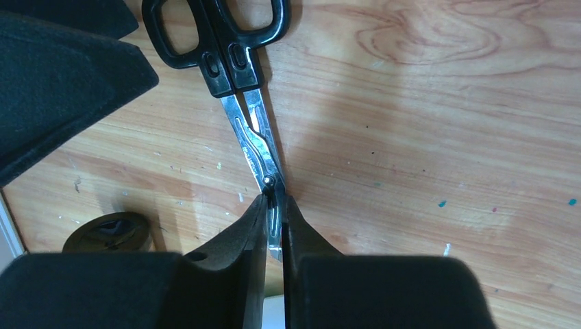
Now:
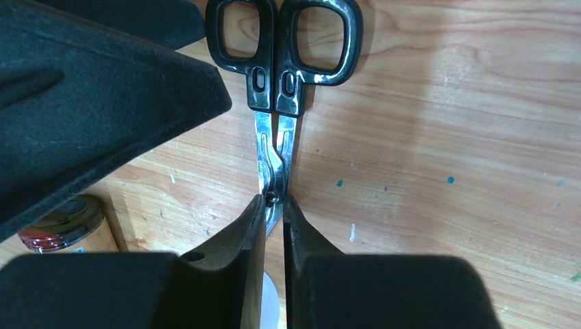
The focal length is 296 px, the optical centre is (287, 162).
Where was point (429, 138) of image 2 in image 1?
[558, 160]
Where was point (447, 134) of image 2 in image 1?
[580, 156]
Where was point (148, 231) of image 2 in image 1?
hidden
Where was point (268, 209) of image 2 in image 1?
on the gripper
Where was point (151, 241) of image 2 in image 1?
hidden
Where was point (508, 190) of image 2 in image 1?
out of view
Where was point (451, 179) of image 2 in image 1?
[573, 201]
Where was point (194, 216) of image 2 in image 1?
hidden
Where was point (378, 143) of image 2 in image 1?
[496, 164]
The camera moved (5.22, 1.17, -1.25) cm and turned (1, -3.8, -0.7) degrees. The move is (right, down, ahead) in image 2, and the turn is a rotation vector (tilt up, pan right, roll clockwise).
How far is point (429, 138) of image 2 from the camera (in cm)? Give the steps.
In image 1: (558, 160)
Lens distortion: small
Without the rotation = (558, 160) rotated by (-1, 3.8, 0.7) degrees = (596, 169)
Shift in x = 596 - 429 = 167 px
Pixels from centre = 596 - 287 = 309 px
Depth = (focal length × move right - pixels from centre × move ahead) / shift = (296 × 5.22 - 309 × (-1.25)) / 167 = (1545.12 - (-386.25)) / 167 = 1931.37 / 167 = 11.6 cm
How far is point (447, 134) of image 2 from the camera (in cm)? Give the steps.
In image 1: (580, 156)
Lens distortion: small
Without the rotation = (580, 156) rotated by (-1, 3.8, 0.7) degrees = (622, 165)
Shift in x = 622 - 447 = 175 px
Pixels from centre = 622 - 287 = 335 px
Depth = (focal length × move right - pixels from centre × move ahead) / shift = (296 × 5.22 - 335 × (-1.25)) / 175 = (1545.12 - (-418.75)) / 175 = 1963.87 / 175 = 11.2 cm
